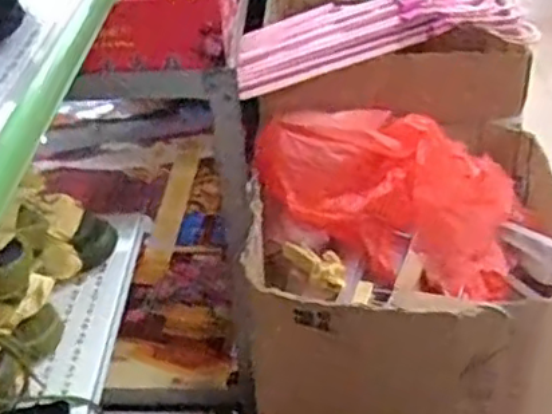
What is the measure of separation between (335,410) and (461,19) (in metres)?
0.625

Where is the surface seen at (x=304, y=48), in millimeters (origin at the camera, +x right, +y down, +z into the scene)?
(43, -238, 1213)

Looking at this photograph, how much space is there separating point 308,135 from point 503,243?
0.319m

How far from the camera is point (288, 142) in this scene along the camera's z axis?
117.7cm

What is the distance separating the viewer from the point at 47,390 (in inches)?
30.92

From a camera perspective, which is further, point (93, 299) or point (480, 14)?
point (480, 14)

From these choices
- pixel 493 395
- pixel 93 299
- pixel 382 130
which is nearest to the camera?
pixel 93 299

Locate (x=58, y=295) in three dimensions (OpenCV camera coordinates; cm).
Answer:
(-25.2, 10.2, 91.3)

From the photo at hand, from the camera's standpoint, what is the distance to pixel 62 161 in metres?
1.918

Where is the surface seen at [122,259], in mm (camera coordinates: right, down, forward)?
(-188, 64, 971)

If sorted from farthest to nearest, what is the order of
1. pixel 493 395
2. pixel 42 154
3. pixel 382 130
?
pixel 42 154 → pixel 382 130 → pixel 493 395

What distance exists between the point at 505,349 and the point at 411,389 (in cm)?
14.0

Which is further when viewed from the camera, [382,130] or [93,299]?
[382,130]

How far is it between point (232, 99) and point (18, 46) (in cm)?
29.7

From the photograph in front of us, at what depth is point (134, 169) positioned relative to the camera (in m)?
1.892

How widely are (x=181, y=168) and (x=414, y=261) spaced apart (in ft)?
2.876

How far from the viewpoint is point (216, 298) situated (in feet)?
4.864

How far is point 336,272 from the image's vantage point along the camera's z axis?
3.751 ft

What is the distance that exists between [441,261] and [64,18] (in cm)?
62.5

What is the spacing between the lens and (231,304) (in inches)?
57.70

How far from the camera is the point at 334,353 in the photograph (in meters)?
1.026

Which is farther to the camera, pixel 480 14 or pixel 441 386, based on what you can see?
pixel 480 14

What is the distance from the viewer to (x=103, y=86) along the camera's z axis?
3.140 feet
